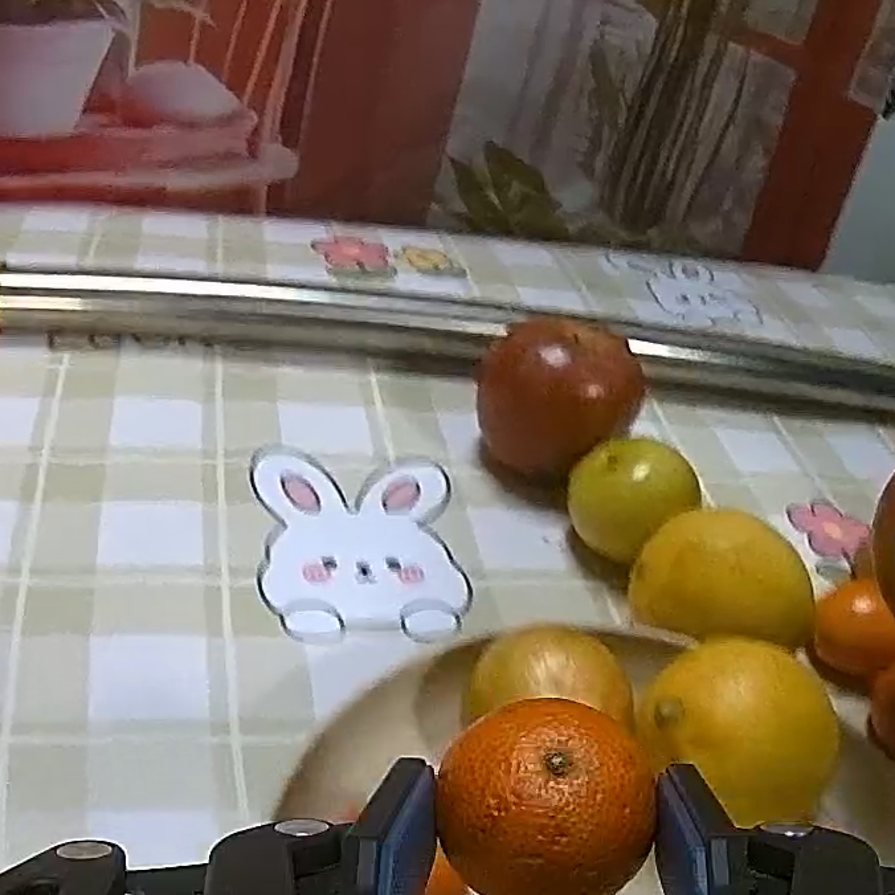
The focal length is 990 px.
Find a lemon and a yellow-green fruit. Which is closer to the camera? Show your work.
Lemon: at (738, 710), depth ≈ 24.5 cm
Yellow-green fruit: at (626, 489), depth ≈ 33.9 cm
Depths: 24.5 < 33.9
Closer to the camera: lemon
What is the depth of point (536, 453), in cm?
36.7
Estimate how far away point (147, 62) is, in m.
0.587
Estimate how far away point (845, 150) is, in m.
0.821
